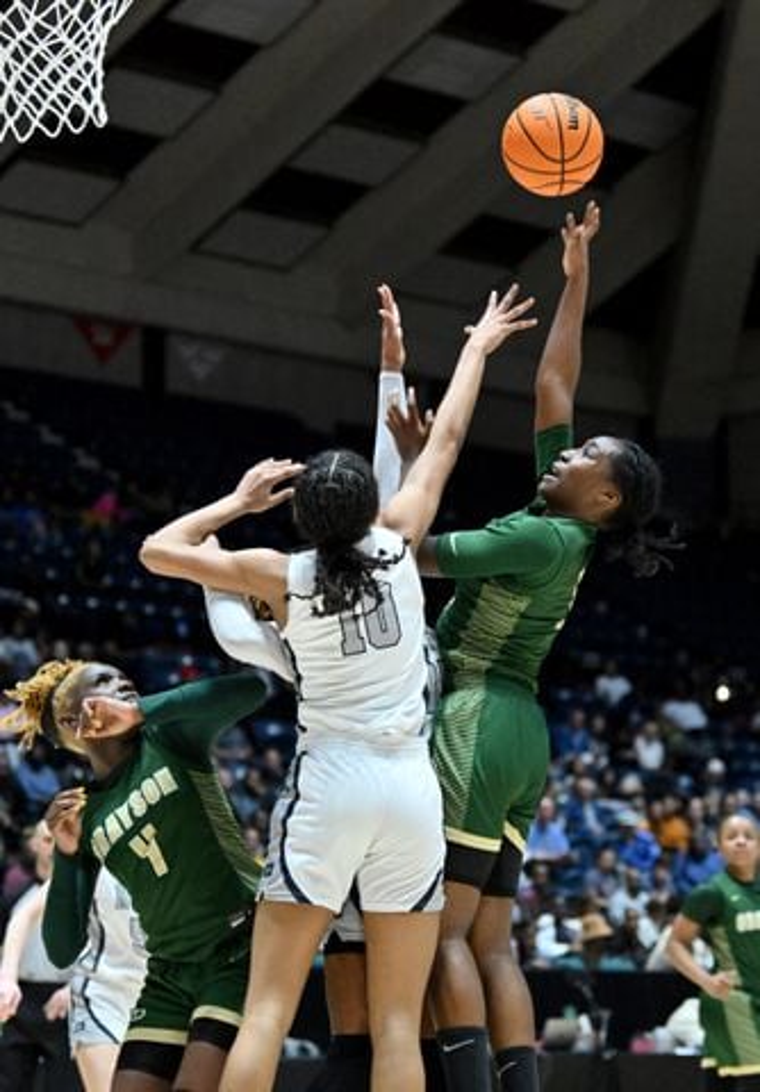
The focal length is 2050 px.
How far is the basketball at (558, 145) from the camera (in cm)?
582.0
